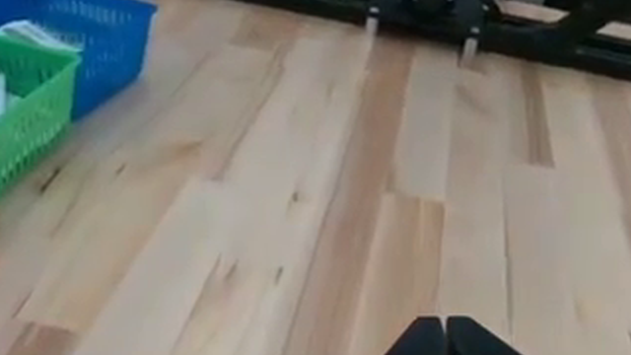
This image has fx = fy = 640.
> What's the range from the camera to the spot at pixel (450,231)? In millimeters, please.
Around 426mm.
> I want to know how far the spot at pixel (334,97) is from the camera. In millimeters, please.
Around 564mm.
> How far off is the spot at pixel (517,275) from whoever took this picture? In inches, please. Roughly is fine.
Around 16in.
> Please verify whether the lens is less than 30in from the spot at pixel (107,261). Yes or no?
Yes.
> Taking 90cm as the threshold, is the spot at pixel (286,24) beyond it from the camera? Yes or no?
No.
